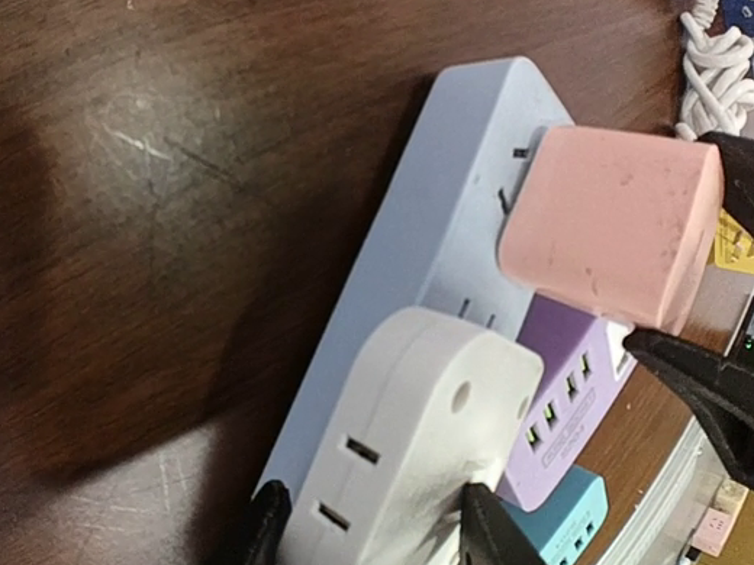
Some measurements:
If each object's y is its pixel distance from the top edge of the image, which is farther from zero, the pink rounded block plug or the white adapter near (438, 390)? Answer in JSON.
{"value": "the white adapter"}

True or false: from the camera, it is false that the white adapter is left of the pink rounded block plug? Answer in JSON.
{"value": "false"}

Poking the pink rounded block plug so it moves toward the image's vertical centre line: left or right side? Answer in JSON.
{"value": "right"}

